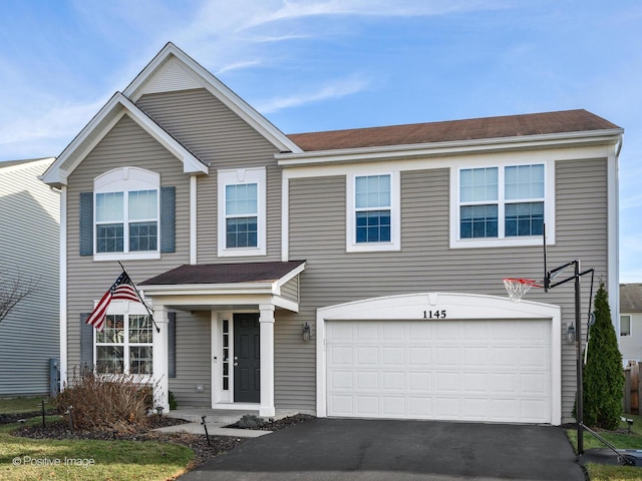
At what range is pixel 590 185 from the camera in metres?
13.1

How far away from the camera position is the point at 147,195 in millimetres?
15602

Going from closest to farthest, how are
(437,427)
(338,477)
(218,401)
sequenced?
(338,477)
(437,427)
(218,401)

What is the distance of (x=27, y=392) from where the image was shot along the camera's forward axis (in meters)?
21.8

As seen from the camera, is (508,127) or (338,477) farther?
(508,127)

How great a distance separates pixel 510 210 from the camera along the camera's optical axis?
1348 centimetres

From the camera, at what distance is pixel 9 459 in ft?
31.4

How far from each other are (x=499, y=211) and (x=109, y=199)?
8646mm

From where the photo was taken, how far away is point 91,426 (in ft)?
39.4

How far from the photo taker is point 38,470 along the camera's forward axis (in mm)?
8984

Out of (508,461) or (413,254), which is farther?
(413,254)

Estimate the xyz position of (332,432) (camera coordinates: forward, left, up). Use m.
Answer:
(12.08, -0.20, -3.35)

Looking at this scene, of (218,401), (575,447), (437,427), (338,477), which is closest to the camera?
(338,477)

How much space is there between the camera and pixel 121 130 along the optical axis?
1592 cm

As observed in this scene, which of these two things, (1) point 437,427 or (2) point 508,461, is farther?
(1) point 437,427

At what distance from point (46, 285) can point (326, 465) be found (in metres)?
16.4

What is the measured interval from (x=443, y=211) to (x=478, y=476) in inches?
243

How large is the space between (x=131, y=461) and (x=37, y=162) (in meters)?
15.7

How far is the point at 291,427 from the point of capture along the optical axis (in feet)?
41.4

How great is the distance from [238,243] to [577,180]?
7.05 m

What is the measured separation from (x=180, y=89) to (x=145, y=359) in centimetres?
616

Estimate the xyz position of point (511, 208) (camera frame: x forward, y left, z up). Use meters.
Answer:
(13.48, -3.70, 0.61)

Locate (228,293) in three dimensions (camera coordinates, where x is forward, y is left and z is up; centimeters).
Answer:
(1323, 177, -101)
